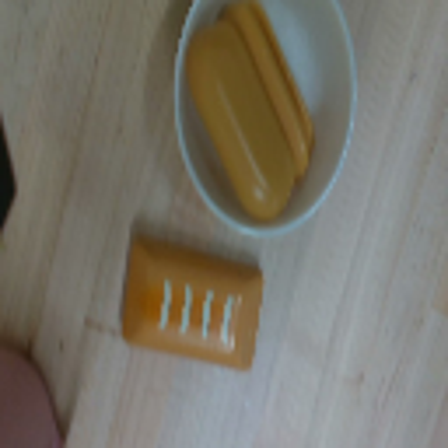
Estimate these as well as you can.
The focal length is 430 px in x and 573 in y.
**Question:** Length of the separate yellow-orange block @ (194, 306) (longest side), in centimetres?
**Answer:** 9.0 centimetres

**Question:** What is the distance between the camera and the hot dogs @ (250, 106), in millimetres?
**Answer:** 267 millimetres

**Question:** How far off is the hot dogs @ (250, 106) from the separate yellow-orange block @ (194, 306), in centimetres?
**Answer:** 10.5 centimetres

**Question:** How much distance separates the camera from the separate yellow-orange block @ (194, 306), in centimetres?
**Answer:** 29.0 centimetres

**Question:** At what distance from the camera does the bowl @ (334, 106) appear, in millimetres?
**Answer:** 295 millimetres

